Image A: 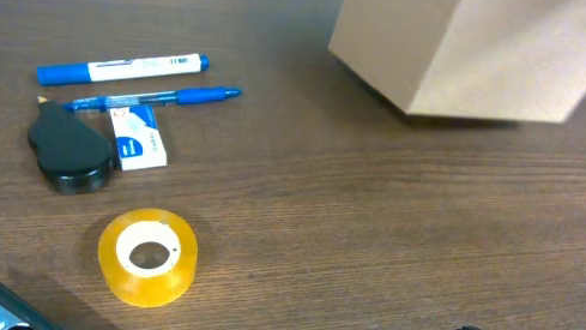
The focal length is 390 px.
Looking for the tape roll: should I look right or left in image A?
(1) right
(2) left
(2)
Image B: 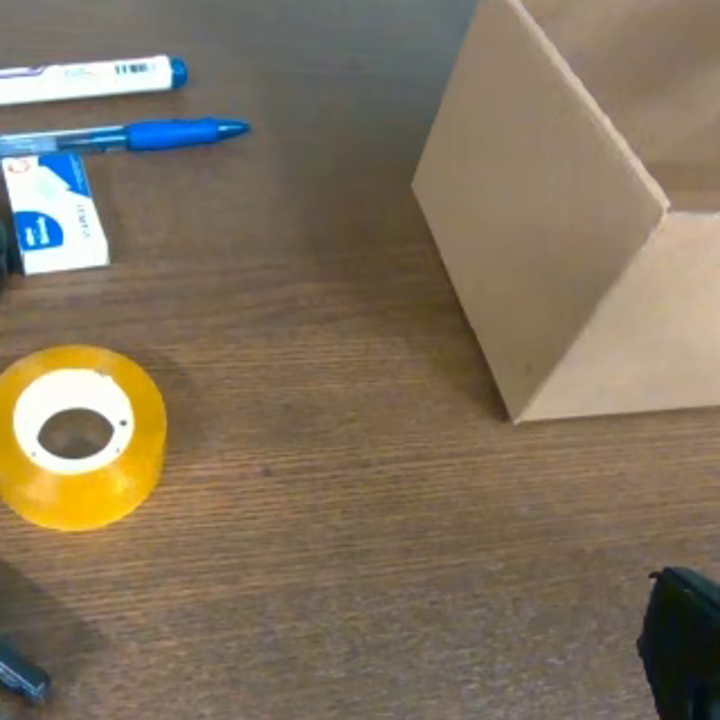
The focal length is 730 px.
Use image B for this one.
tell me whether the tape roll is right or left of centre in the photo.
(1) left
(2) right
(1)
